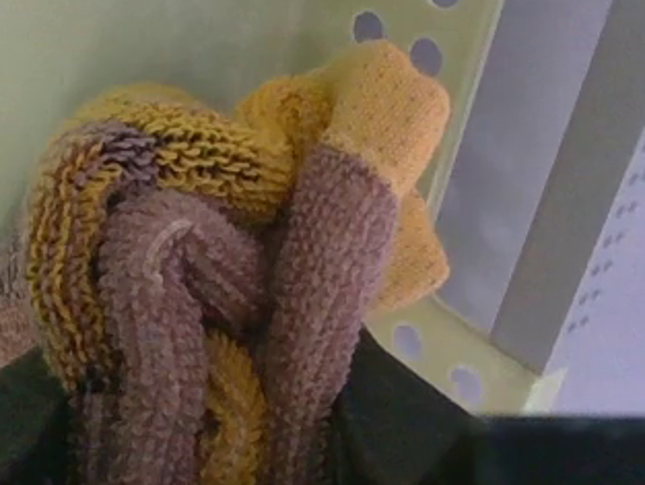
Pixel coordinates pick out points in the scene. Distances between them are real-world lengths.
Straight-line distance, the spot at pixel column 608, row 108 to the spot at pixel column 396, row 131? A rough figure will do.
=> 6 centimeters
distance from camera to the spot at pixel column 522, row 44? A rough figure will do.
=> 17 centimeters
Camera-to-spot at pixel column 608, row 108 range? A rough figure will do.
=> 15 centimeters
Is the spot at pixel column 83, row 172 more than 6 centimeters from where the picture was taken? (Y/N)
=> Y
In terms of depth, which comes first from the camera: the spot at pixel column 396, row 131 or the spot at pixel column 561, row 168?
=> the spot at pixel column 396, row 131
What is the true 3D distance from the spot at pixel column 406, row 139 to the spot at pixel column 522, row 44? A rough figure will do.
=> 7 centimeters
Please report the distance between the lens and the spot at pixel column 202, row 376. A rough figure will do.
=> 9 centimeters
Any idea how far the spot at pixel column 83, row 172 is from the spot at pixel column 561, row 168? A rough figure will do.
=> 9 centimeters
